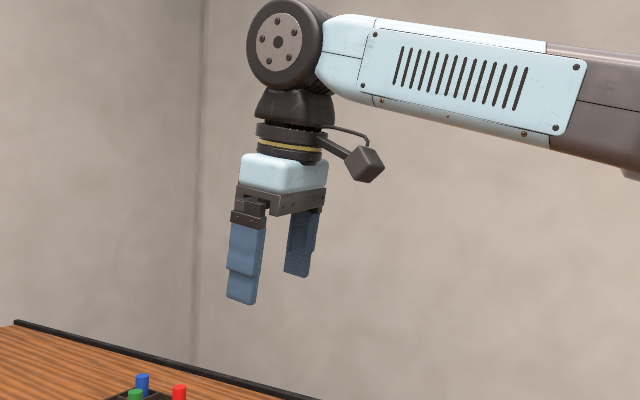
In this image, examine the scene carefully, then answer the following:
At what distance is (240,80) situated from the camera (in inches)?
144.79

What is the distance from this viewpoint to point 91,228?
3036 mm

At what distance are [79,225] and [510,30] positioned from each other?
2.842 m

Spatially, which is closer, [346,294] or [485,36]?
[485,36]

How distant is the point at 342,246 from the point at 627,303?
5.404 feet

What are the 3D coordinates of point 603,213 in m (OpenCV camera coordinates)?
(1.492, 0.071, 2.502)

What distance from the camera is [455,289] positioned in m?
2.867

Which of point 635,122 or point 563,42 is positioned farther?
point 563,42

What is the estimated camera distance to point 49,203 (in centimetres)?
279.2

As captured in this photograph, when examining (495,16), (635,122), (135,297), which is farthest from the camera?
(135,297)

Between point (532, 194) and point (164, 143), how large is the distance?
8.333ft

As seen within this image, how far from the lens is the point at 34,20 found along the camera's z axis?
8.807 ft

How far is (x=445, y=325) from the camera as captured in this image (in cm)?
289.3

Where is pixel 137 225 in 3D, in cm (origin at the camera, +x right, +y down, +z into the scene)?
(-128.6, 18.0, 335.0)

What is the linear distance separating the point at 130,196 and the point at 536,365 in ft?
9.074

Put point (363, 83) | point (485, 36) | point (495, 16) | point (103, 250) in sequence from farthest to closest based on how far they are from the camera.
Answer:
point (103, 250), point (495, 16), point (363, 83), point (485, 36)

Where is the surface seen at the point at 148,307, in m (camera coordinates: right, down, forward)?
(-1.248, 0.782, 3.458)

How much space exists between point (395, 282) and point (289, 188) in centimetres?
272.6

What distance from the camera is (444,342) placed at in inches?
113.95

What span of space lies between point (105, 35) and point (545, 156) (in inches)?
110.40

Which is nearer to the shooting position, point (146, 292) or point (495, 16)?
point (495, 16)

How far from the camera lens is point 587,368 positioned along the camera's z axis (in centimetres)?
252.8

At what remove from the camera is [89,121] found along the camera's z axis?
3001mm
